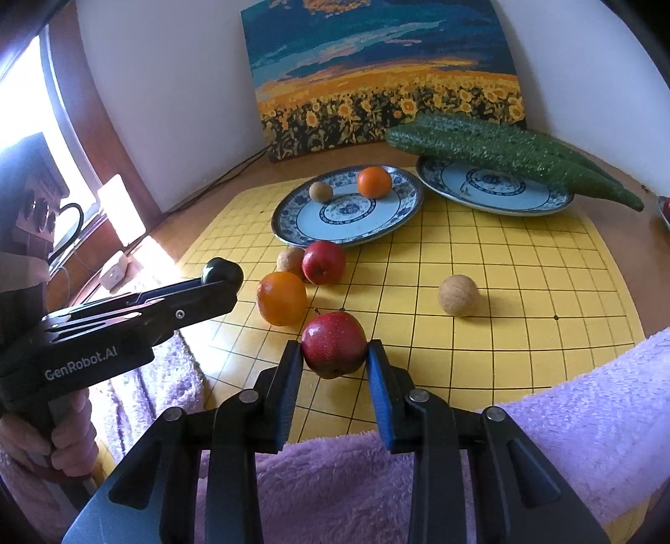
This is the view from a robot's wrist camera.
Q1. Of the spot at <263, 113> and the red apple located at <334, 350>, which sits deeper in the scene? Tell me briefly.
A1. Probably the spot at <263, 113>.

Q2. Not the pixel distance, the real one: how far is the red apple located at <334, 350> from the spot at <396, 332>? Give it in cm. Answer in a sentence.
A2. The distance is about 5.3cm.

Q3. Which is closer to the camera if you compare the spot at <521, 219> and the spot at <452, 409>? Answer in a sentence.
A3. It looks like the spot at <452, 409> is nearer.

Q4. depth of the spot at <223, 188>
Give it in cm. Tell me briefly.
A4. About 44.6cm from the camera.

